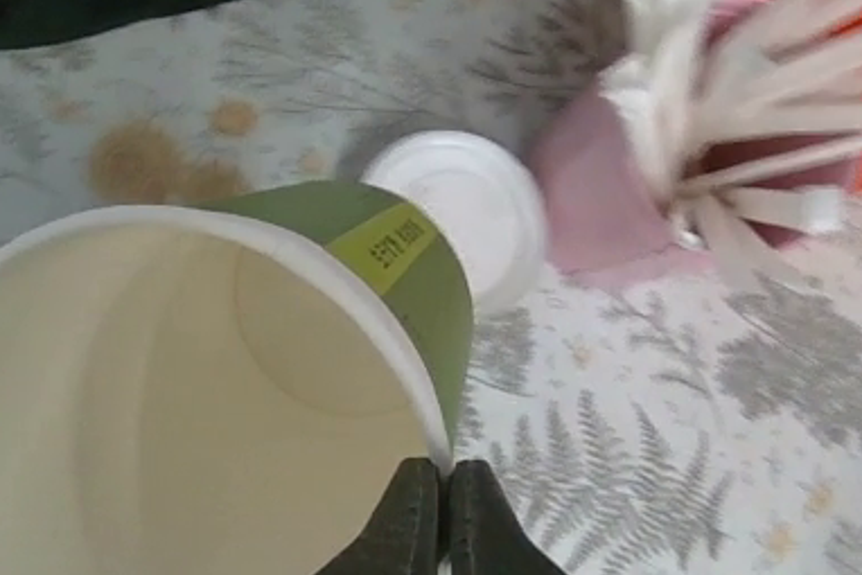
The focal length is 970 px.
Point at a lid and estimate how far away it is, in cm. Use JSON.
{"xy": [452, 172], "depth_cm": 46.9}
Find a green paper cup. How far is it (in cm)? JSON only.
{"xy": [192, 366], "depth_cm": 20.9}
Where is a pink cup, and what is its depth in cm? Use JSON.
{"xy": [612, 240], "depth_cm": 43.0}
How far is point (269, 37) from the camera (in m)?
0.497
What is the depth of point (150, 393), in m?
0.198
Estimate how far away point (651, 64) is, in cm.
32.3
